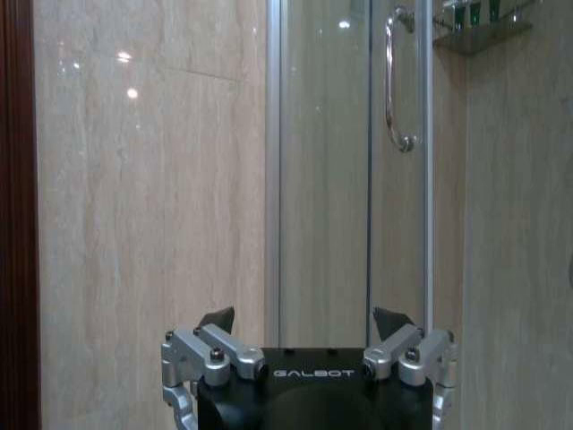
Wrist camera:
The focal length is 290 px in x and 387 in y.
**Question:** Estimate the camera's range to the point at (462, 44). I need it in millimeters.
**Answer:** 1098 millimeters

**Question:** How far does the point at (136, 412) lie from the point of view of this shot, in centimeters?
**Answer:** 69.3 centimeters

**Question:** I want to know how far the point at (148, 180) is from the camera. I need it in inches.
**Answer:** 27.3 inches

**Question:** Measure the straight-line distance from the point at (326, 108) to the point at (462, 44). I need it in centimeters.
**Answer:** 82.5 centimeters

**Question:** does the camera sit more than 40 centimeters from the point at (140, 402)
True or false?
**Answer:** true

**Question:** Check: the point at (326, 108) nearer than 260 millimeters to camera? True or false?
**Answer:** false

